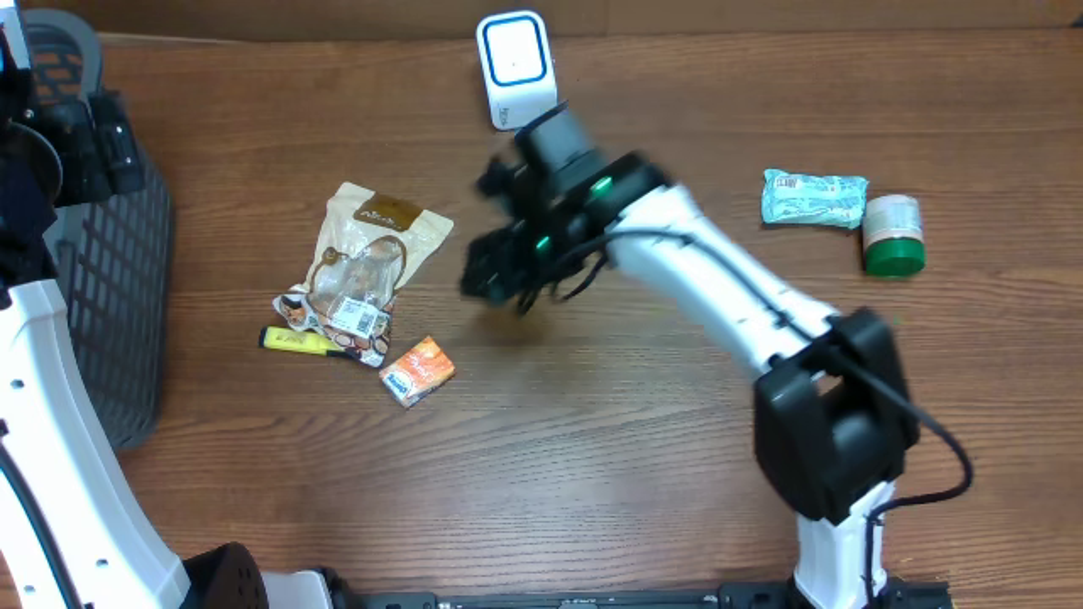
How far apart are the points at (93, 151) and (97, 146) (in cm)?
0.4
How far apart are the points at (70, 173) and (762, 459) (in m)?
0.500
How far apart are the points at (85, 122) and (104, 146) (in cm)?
2.8
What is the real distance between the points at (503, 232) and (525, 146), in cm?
9.9
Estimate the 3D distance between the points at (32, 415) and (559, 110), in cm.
45.2
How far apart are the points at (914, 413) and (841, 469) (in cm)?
6.3
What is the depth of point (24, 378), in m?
0.345
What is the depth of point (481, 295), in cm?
78.7
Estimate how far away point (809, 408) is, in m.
0.467
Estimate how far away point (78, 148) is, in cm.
50.0
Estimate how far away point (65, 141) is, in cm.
49.6
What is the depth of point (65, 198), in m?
0.506
